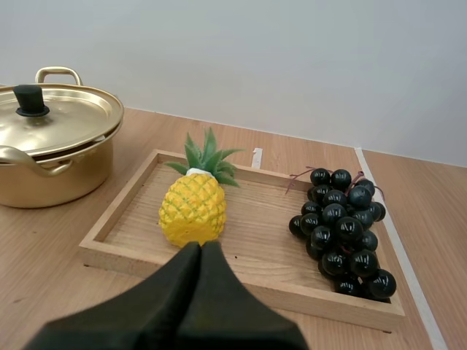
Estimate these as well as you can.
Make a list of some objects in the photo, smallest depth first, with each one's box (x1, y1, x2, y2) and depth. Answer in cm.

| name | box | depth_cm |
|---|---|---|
| yellow toy pineapple | [159, 128, 239, 247] | 22.6 |
| black grape bunch | [287, 167, 396, 303] | 24.1 |
| gold pot | [0, 67, 123, 208] | 24.4 |
| wooden tray | [80, 150, 404, 331] | 27.4 |

